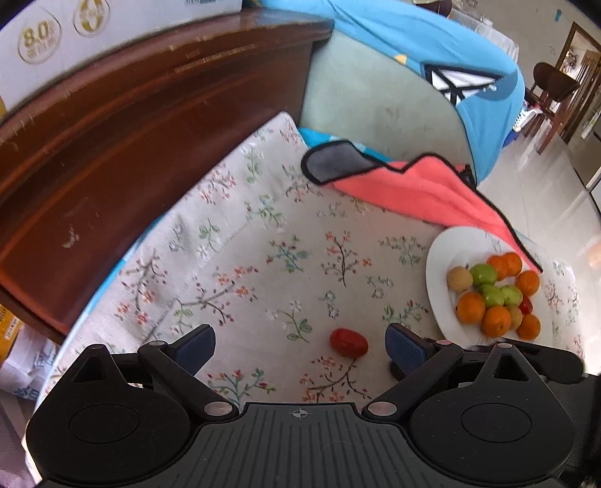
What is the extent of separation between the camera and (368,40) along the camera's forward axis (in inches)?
11.40

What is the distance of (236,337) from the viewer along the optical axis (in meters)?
0.209

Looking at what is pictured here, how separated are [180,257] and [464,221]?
0.331 meters

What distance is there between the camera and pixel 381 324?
0.232 meters

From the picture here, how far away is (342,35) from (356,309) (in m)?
0.369

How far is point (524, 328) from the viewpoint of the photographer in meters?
0.229

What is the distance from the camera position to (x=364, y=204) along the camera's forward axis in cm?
32.0

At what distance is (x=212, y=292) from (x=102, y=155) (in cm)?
14.2

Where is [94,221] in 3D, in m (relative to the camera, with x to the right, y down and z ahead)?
(-0.150, -0.028, 0.162)

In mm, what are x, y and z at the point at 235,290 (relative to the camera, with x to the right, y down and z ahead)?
(-56, 26, 232)

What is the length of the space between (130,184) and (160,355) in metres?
0.154

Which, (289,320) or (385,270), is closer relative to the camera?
(289,320)

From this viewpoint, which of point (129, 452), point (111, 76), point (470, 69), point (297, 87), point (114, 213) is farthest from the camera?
point (297, 87)

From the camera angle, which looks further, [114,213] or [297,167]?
[297,167]

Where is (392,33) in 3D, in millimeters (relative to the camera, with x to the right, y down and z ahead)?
(120, -298, 265)

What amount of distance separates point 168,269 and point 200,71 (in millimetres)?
161

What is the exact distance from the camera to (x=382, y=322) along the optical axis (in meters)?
0.234

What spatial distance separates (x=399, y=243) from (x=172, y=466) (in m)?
0.294

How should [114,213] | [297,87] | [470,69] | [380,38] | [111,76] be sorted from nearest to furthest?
[111,76], [114,213], [470,69], [380,38], [297,87]

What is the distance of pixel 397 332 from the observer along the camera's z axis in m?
0.126

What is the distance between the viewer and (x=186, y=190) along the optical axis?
0.245 meters

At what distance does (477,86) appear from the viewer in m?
0.261
